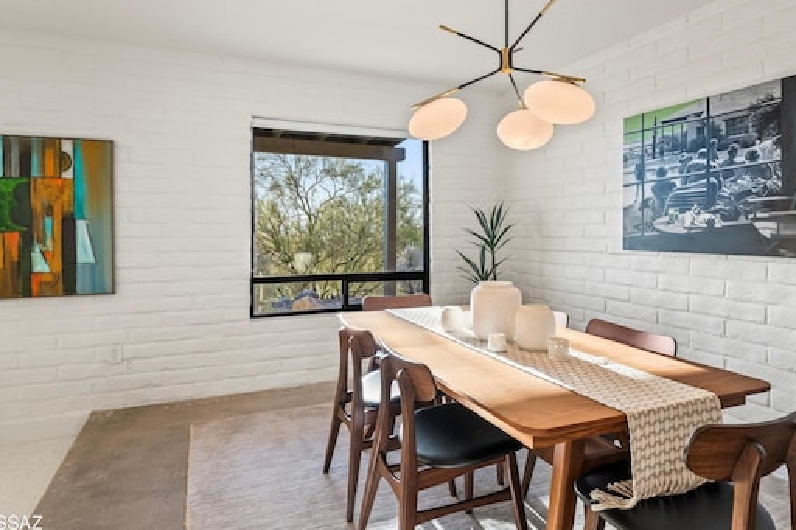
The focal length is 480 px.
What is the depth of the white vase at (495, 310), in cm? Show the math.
Edges: (486, 281), (486, 339)
True span ~ 24.3 cm
Span in pixels = 339 - 281 = 58 px
Distance = focal length * true span / span in pixels = 480 * 24.3 / 58 = 201.1 cm
